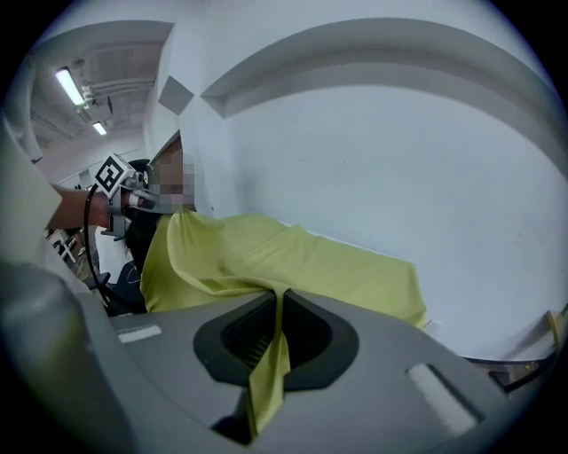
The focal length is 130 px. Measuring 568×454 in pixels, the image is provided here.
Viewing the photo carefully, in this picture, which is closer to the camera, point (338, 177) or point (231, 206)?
point (338, 177)

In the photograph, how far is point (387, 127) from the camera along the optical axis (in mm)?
305

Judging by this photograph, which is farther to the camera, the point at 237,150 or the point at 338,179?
the point at 237,150

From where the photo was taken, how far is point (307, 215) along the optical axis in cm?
64.9

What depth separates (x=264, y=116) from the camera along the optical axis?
1.805ft

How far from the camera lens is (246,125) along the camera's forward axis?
0.639 meters

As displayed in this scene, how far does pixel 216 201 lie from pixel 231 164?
28.3 centimetres

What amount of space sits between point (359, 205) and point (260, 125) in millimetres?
609

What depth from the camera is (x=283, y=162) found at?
608 mm

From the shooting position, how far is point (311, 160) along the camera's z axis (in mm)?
519

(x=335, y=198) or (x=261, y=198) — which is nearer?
(x=335, y=198)

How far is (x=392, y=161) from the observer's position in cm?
34.3

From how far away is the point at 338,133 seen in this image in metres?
0.411

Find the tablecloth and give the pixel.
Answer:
(302, 262)

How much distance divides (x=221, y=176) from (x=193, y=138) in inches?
12.48

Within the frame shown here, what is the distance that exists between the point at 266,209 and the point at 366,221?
551mm

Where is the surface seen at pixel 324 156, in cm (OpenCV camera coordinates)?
(16.9, -27.0, 48.2)

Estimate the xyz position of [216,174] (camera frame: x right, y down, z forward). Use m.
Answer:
(-0.439, -0.343, 0.826)
